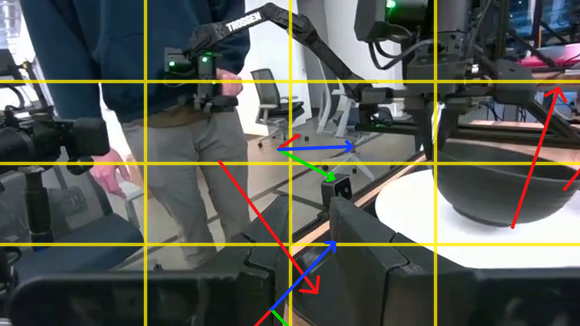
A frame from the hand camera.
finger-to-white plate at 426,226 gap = 34.5cm.
